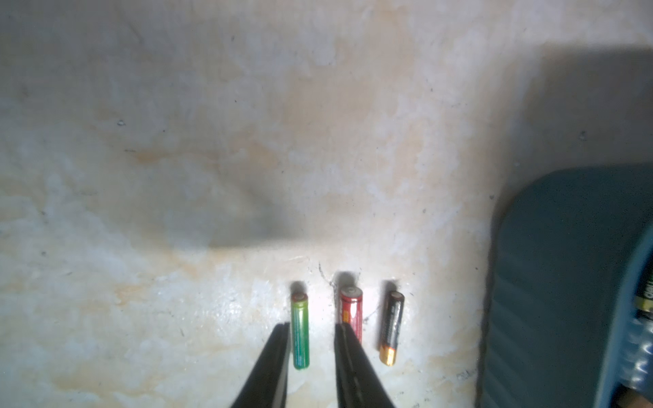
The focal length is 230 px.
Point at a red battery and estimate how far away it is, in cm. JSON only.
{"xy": [352, 305], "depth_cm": 12.8}
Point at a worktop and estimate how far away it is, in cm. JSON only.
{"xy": [177, 169], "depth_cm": 11.9}
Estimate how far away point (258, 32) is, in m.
0.113
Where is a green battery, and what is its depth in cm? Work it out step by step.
Pixel: (300, 332)
Opposite edges: (299, 293), (301, 369)
Apparent size = √((301 - 299)² + (369 - 293)²) = 76 px
Actual size ≈ 4.4 cm
Distance = focal length · actual size / apparent size = 230 · 4.4 / 76 = 13.3 cm
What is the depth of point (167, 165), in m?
0.118
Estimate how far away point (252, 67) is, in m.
0.115
